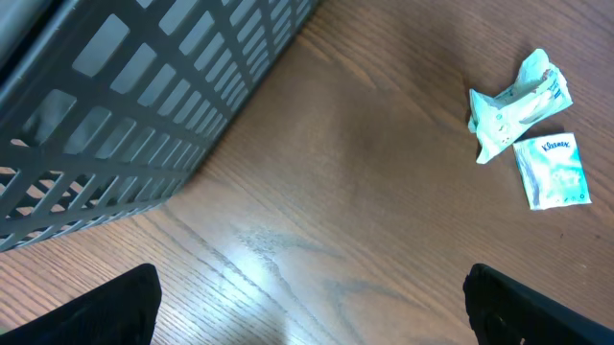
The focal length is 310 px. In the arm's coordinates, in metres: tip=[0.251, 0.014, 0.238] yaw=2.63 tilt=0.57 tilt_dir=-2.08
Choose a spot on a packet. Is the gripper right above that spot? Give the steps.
Packet: at (506, 114)
Where the gripper would land: (308, 230)
Offset right in the picture ≈ 0.193 m
Offset up in the picture ≈ 0.116 m
Picture right, in the arm's axes = (cos(yaw), sin(yaw)) = (cos(2.63), sin(2.63)) = (-0.872, 0.490)
Picture up, in the arm's axes = (-sin(yaw), cos(yaw)) = (-0.490, -0.872)
Move = offset right * picture right + offset up * picture up = 0.193 * (-0.872, 0.490) + 0.116 * (-0.490, -0.872) = (-0.225, -0.007) m
Target = tip + move = (0.251, 0.014) + (-0.225, -0.007) = (0.026, 0.007) m
Distance to move = sqrt((-0.225)^2 + (-0.007)^2) = 0.225 m
Lined up (within 0.02 m)? 0.225 >= 0.02, so no
